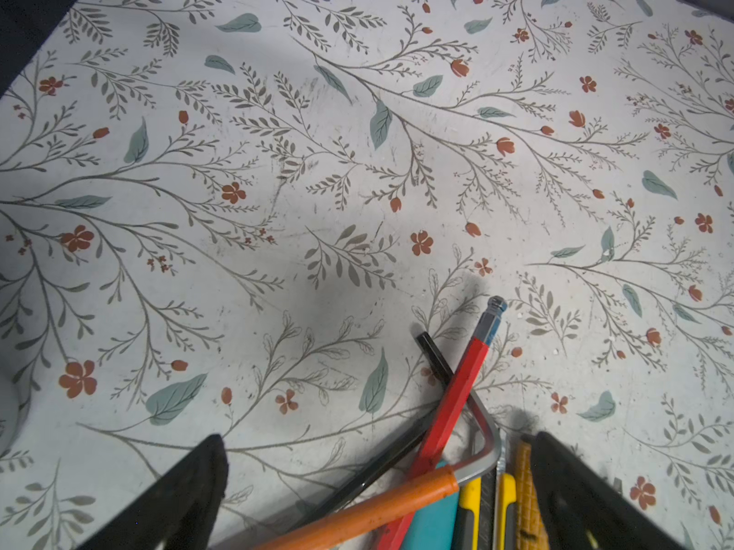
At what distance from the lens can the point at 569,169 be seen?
0.785 ft

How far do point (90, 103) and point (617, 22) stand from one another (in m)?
0.446

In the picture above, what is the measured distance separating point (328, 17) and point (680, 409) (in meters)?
0.372

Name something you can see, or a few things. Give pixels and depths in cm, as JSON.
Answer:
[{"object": "hex keys", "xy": [460, 395], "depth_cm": 16.9}]

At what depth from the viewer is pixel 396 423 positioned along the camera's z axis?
0.182 m

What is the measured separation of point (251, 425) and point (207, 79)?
0.222 metres

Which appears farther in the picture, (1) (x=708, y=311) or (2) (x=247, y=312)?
(1) (x=708, y=311)

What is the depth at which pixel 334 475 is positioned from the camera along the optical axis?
0.563 feet

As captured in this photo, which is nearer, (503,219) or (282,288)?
(282,288)

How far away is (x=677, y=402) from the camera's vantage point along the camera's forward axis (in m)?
0.200

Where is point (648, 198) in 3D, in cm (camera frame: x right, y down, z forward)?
(22.6, -5.7, 24.0)

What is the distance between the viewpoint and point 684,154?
0.838 feet

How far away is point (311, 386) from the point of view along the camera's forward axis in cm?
18.2

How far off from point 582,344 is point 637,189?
0.445ft

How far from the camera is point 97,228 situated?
0.632 ft

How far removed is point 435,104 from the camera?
24.2cm

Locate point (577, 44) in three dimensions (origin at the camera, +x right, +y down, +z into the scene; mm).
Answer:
(192, -196, 275)

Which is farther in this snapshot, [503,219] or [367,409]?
[503,219]
